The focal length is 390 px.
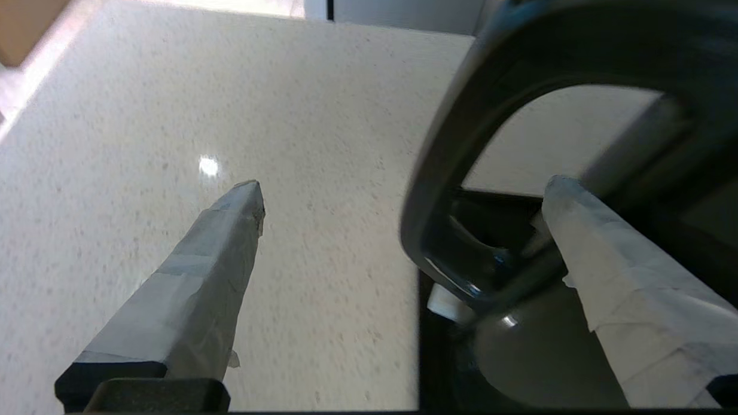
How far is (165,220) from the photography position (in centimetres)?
30.5

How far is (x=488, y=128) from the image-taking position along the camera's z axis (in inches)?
4.21

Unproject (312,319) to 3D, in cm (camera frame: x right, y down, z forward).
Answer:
(-4.0, 7.9, 27.3)

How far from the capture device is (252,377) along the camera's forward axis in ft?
0.819

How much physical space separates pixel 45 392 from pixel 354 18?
1.315 m

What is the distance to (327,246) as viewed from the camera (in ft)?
0.997

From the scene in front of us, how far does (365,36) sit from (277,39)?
0.100 m

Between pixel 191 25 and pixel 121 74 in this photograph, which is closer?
pixel 121 74

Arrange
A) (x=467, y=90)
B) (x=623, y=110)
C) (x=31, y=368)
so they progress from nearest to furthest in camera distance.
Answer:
(x=467, y=90), (x=31, y=368), (x=623, y=110)

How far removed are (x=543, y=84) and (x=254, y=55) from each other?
15.47 inches

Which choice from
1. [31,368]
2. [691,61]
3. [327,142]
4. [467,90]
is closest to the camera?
[691,61]

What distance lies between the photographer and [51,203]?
0.305m

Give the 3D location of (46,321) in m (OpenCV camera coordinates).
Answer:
(-0.217, 0.077, 0.258)

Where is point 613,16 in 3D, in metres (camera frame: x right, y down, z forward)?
(0.049, -0.038, 0.077)

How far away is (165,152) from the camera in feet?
1.118

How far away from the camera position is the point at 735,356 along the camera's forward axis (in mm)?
69

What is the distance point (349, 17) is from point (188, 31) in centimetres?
98.4

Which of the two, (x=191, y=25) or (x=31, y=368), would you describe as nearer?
(x=31, y=368)

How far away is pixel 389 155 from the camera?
35.8 centimetres

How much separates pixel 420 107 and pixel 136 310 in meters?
0.352

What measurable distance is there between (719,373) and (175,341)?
99 millimetres

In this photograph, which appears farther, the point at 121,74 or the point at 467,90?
the point at 121,74

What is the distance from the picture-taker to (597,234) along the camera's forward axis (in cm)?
10.3
